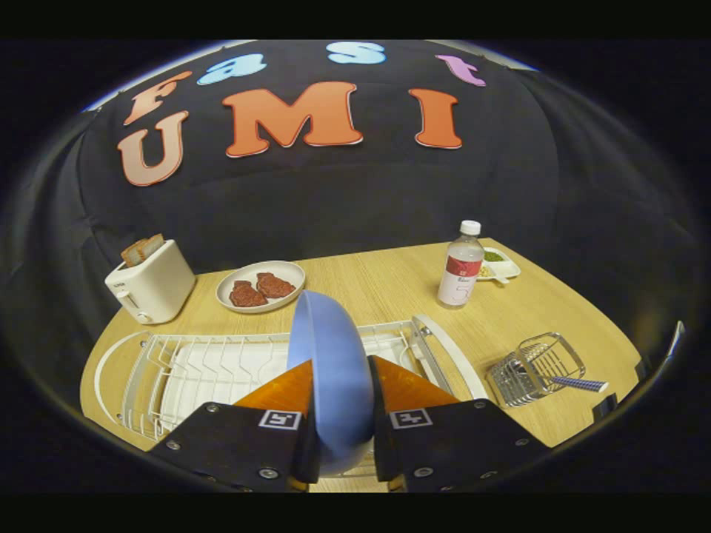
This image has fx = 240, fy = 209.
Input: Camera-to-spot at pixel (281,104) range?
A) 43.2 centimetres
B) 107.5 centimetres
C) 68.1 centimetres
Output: A
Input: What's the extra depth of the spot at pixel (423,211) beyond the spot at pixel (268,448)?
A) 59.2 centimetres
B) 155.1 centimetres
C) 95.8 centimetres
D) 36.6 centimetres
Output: A
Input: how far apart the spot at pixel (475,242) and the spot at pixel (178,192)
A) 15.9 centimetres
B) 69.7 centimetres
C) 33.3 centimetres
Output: B
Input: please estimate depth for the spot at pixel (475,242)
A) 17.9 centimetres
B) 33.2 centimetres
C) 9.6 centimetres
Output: B
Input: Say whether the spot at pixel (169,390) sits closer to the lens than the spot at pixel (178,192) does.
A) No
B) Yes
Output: B
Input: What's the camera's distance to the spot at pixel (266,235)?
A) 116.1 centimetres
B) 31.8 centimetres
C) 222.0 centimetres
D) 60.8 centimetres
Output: D
